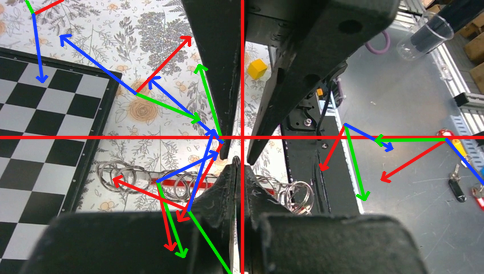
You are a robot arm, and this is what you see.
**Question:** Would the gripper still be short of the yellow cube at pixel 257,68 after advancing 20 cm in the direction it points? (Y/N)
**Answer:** Y

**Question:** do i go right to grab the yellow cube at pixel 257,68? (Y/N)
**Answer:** Y

